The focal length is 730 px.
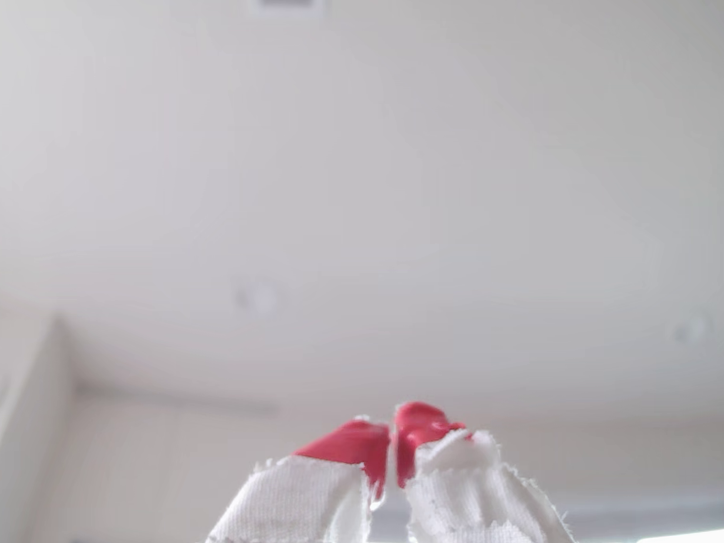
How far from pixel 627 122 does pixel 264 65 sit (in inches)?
43.19

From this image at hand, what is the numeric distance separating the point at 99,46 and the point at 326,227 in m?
0.935

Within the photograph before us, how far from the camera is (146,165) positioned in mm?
2221

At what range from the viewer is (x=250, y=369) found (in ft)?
9.126

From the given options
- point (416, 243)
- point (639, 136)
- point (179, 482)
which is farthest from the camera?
point (179, 482)

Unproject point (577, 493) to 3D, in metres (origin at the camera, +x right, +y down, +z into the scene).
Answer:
(0.867, 0.884, 2.665)

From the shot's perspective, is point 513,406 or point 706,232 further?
point 513,406

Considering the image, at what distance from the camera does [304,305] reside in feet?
8.384

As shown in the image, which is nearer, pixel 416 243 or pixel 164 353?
pixel 416 243

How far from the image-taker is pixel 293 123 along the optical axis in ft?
6.940

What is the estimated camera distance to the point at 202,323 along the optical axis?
263.9 cm

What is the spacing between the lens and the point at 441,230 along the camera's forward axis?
2.328 metres

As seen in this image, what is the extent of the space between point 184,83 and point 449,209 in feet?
2.969

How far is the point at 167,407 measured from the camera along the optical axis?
9.553 feet

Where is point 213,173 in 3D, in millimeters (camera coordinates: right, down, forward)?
(-462, -309, 2231)

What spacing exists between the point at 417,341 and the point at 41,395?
4.818 ft

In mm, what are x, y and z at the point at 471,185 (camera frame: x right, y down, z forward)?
(338, -265, 2217)

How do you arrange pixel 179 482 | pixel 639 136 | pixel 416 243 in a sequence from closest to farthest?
pixel 639 136
pixel 416 243
pixel 179 482

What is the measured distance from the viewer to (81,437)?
2.749m

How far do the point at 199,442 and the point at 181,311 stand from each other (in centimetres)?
57.6

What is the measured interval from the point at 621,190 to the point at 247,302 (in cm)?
135.0

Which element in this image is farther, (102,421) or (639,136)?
(102,421)

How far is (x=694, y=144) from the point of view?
206.0 centimetres
